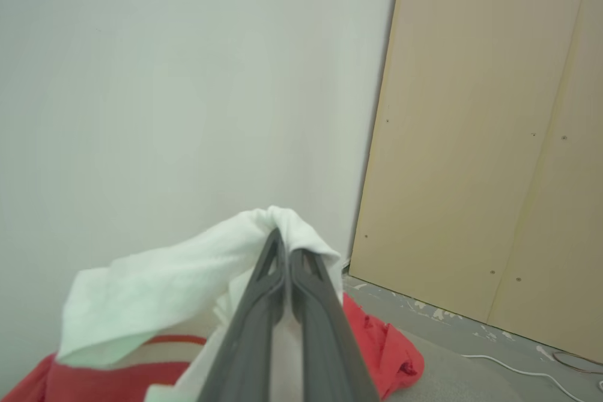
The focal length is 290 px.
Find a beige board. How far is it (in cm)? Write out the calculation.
Pixel: (477, 51)
Edge pixels: (375, 126), (535, 162)
Span in the image = sqrt((535 - 375)^2 + (162 - 126)^2) = 164 px
Real span ≈ 56.6 cm
Depth = focal length * real span / span in the image = 290 * 56.6 / 164 = 100.1 cm
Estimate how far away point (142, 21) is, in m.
0.445
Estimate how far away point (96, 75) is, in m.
0.416
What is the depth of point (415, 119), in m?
1.114
